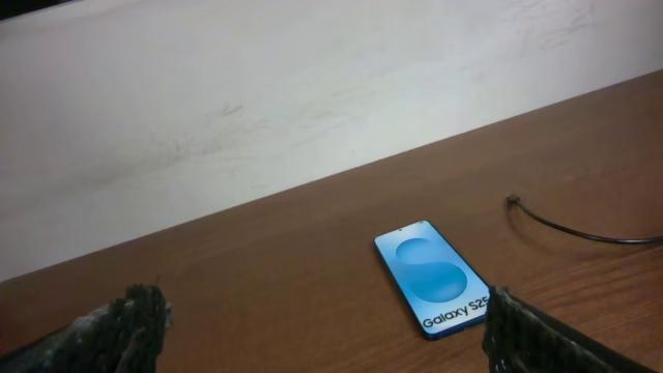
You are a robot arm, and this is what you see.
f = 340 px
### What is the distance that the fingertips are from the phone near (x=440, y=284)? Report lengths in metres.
Around 0.266 metres to the phone near (x=440, y=284).

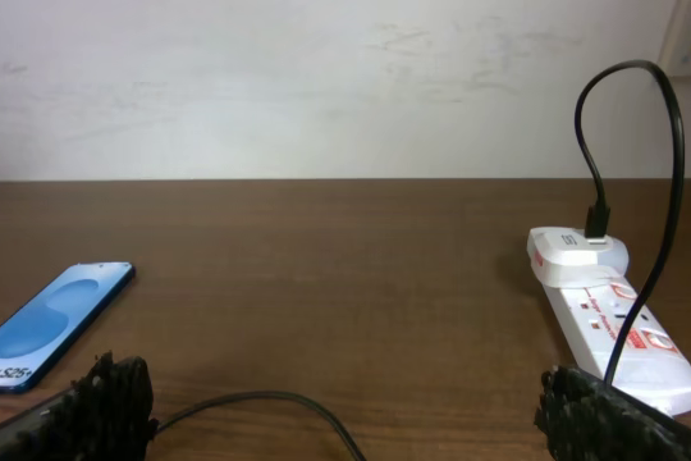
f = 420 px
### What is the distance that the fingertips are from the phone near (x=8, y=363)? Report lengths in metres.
Around 0.357 metres to the phone near (x=8, y=363).

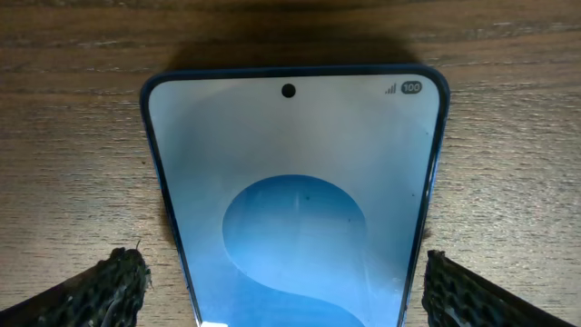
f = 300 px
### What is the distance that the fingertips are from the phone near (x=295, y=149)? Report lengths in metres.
Around 0.041 metres to the phone near (x=295, y=149).

